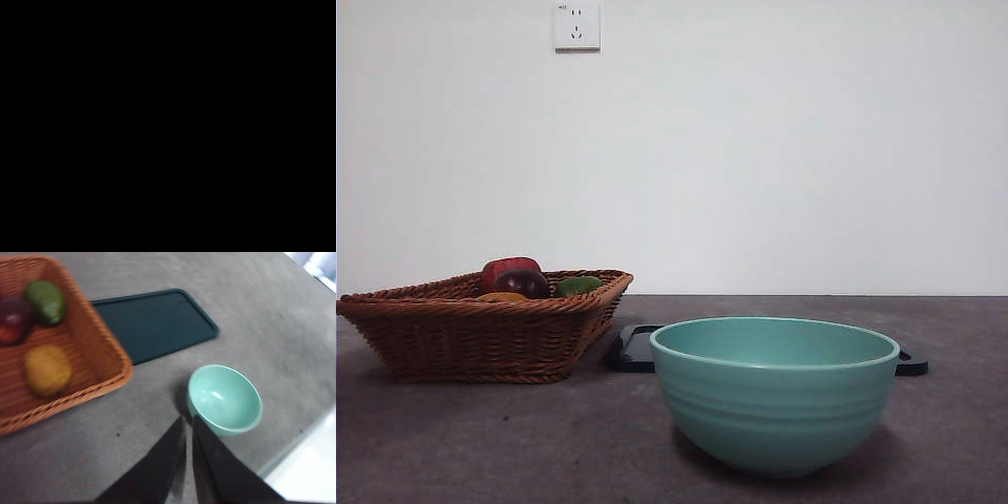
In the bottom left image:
Query: how much to nudge the hand left or right for the oval orange-brown fruit near column 46, row 370
[centimeters] Format: JSON Positive means left.
Result: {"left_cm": 18.1}
Query: Does the TCP fall short of the oval orange-brown fruit near column 46, row 370 after 40 cm along its heading? Format: JSON
Result: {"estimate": false}
